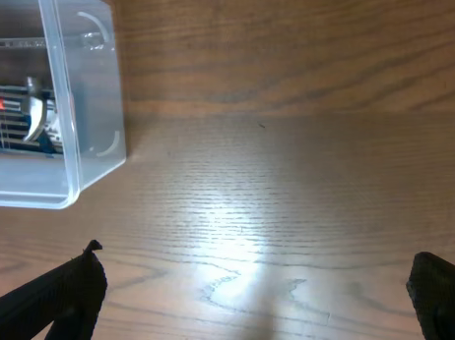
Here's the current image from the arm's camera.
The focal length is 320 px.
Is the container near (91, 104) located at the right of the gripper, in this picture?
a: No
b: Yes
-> a
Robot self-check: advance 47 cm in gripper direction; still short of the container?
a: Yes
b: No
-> b
